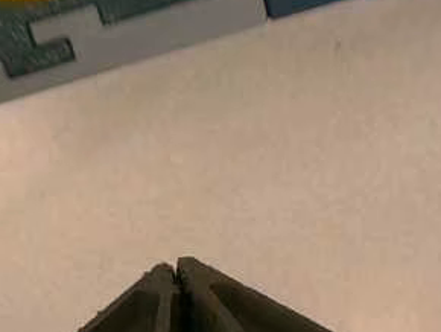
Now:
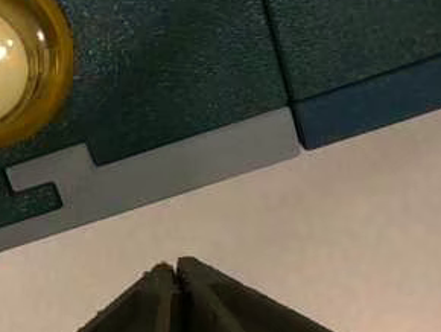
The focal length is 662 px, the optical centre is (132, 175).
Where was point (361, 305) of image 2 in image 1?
[329, 223]
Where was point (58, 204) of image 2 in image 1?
[71, 57]
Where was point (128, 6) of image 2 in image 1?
out of view
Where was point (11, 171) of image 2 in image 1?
[34, 26]
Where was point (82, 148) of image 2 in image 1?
[92, 8]
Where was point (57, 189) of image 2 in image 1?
[71, 44]
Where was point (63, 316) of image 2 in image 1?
[63, 224]
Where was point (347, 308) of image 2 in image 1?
[317, 226]
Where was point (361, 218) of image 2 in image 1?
[329, 141]
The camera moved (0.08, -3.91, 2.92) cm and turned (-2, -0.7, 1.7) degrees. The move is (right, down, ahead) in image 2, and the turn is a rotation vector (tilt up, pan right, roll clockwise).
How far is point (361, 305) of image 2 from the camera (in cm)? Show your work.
Match in image 1: (329, 223)
Lens distortion: small
With the camera's turn undone = (329, 223) rotated by (2, 0.7, -1.7) degrees = (338, 194)
Parallax in y = 194 - 305 = -111 px
Pixels from centre = 194 - 175 = 19 px
Depth = (focal length × move down - pixels from centre × move ahead) / parallax = (662 × (-3.91) - 19 × 2.92) / (-111) = (-2588.42 - 55.48) / (-111) = -2643.9 / (-111) = 23.8 cm
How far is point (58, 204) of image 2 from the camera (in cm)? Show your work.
Match in image 1: (71, 57)
Lens distortion: small
With the camera's turn undone = (71, 57) rotated by (2, 0.7, -1.7) degrees = (75, 35)
Parallax in y = 35 - 204 = -169 px
Pixels from centre = 35 - 175 = -140 px
Depth = (focal length × move down - pixels from centre × move ahead) / parallax = (662 × (-3.91) - (-140) × 2.92) / (-169) = (-2588.42 - (-408.8)) / (-169) = -2179.62 / (-169) = 12.9 cm
